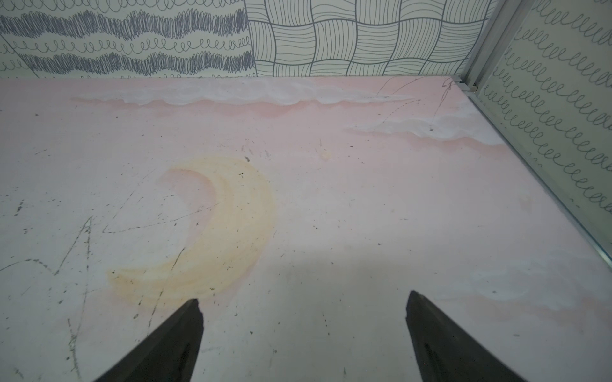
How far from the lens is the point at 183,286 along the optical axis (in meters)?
0.165

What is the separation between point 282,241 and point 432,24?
15.71 inches

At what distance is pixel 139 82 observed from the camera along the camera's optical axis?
36.2 cm

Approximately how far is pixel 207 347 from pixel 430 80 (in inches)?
17.10

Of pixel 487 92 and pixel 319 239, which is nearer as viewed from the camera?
pixel 319 239

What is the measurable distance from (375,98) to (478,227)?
0.211 m

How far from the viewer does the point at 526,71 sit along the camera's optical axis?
1.019 ft

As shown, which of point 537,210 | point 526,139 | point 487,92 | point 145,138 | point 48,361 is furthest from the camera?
point 487,92

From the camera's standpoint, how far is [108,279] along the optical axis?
168 mm

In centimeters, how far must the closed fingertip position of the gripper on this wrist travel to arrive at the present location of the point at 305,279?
7.3

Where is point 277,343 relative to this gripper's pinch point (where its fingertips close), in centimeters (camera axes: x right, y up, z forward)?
(-1.8, -4.6, 4.7)

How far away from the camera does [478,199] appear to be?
21.0 cm

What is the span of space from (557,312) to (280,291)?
0.197m

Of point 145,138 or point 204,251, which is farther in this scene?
point 145,138

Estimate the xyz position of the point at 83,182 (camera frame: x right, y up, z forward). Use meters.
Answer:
(-0.235, 0.004, 0.229)

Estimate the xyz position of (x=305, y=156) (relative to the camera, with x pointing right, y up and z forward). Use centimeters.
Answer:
(0.3, 3.3, 25.0)

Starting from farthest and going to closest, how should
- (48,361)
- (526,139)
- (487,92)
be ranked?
1. (487,92)
2. (526,139)
3. (48,361)

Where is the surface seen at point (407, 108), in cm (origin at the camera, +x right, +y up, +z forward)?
(14.8, 10.4, 30.5)

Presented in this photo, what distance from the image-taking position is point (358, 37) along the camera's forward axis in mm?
357

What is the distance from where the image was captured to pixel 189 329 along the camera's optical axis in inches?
3.40

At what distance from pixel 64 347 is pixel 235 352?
4.49 inches

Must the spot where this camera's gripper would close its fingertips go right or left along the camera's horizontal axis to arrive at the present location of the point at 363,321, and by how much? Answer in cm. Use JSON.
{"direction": "right", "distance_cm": 4.2}

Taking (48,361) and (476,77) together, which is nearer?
(48,361)

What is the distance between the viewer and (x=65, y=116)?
304 millimetres

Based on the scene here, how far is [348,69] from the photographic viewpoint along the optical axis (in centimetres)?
39.5

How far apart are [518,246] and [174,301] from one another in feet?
0.916

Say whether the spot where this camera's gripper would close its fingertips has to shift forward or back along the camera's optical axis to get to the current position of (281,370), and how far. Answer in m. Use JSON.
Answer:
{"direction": "forward", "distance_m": 0.038}
